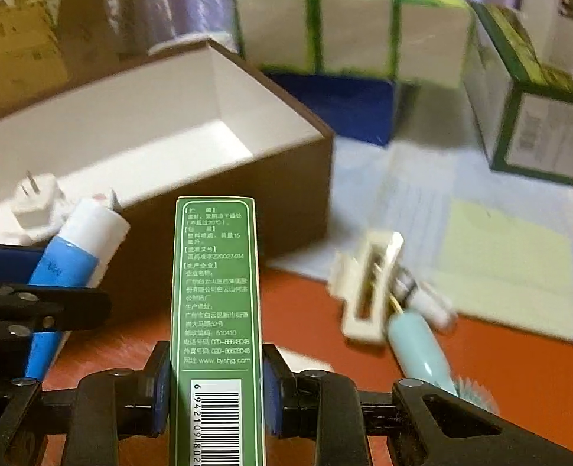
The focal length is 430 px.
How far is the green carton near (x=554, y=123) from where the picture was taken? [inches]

About 16.3 in.

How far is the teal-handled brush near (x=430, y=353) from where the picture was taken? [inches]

About 11.8 in.

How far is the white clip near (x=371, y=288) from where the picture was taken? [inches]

About 13.4 in.

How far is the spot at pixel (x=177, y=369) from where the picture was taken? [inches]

About 4.7 in.

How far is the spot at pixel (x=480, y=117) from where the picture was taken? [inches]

About 20.8 in.

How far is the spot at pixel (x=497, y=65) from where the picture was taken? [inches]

About 17.6 in.

